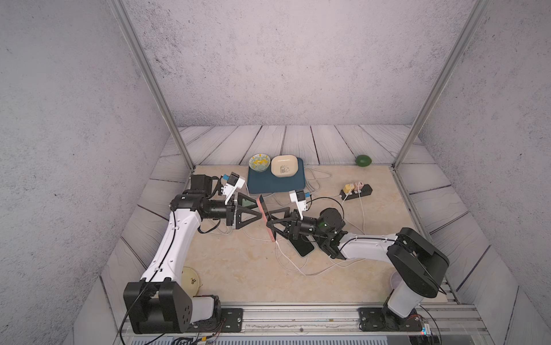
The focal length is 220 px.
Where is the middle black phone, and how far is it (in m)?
(301, 243), 0.906 m
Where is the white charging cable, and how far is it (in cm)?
(302, 263), 87.9 cm
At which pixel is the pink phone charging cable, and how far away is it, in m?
(338, 266), 0.865 m
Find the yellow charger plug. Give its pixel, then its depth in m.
(347, 188), 1.052 m
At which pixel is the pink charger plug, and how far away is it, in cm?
(359, 185), 104.9 cm
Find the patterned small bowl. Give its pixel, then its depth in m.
(258, 162), 1.210 m
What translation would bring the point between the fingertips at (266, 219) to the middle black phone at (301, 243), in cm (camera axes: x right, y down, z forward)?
13.0, 14.1, 21.8
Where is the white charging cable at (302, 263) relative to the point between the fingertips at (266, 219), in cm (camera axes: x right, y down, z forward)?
13.3, 21.1, 19.1
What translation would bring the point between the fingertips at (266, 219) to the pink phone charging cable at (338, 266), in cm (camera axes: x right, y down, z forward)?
27.4, 22.0, 17.8
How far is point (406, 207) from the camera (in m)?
1.072
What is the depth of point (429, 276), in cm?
45.6
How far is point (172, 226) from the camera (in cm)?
49.8
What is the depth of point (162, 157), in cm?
99.5
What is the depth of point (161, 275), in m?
0.417
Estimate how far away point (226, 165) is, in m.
1.256
